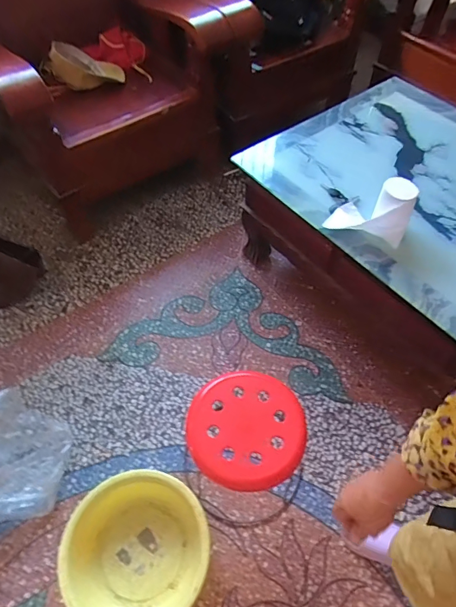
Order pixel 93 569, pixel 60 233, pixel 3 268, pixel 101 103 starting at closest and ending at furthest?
pixel 93 569, pixel 3 268, pixel 101 103, pixel 60 233

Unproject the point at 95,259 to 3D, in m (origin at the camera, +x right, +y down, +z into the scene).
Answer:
(-0.505, -0.167, 1.586)

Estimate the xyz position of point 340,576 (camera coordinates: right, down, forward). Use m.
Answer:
(0.277, 0.671, 1.019)

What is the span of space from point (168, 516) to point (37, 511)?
1.115 feet

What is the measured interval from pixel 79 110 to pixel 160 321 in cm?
81.8

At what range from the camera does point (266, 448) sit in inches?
36.21

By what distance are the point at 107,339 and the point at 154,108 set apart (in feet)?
2.647

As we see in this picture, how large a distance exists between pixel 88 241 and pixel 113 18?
80.6 cm

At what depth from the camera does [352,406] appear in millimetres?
1272

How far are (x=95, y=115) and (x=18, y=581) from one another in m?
1.449

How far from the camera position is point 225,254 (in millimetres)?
1607

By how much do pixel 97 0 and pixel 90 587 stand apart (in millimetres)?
1797

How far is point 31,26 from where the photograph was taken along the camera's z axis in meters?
1.482

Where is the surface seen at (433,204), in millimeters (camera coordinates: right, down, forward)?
(577, -280, 1166)

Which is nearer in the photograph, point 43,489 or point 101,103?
point 43,489

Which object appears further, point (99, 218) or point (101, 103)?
point (99, 218)

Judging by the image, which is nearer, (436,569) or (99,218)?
(436,569)

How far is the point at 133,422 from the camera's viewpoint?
48.83 inches

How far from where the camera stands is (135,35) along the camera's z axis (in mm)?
1519

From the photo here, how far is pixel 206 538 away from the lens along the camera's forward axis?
39.31 inches

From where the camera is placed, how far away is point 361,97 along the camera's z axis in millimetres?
1450

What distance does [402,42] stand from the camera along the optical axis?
1.750 metres

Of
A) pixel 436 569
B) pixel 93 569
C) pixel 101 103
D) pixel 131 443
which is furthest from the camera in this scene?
pixel 101 103
